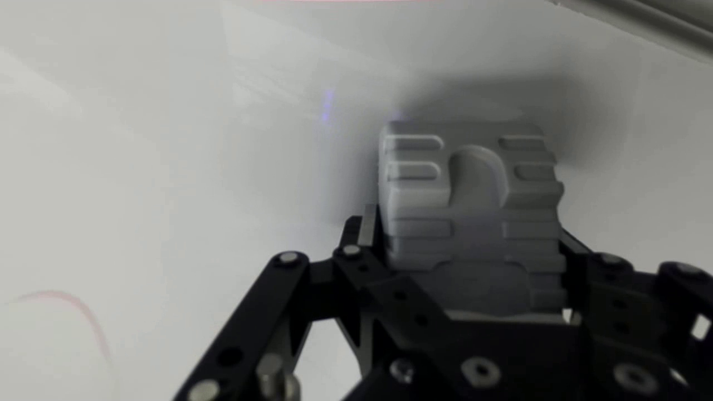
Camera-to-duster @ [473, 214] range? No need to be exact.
About 132 millimeters
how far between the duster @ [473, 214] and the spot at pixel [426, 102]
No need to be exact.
About 64 millimeters
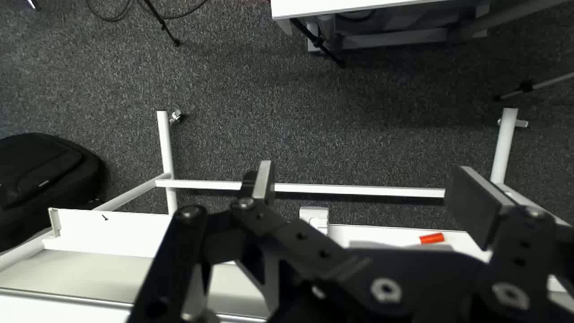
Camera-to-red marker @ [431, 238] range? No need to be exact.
About 596 millimeters
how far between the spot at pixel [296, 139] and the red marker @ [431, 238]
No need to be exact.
About 757 millimeters
